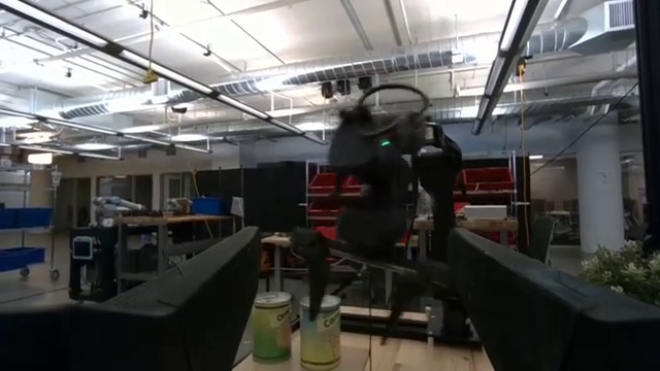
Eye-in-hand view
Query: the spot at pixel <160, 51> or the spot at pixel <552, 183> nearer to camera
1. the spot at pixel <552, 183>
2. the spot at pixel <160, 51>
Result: 2.
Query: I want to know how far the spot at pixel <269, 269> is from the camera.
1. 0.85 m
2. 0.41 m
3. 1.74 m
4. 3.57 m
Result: 4.
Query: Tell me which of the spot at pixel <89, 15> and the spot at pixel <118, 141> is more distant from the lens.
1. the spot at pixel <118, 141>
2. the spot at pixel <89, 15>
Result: 1.
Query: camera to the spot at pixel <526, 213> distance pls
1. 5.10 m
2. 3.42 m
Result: 2.
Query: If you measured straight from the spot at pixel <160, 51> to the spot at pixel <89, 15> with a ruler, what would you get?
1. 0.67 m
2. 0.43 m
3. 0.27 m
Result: 1.
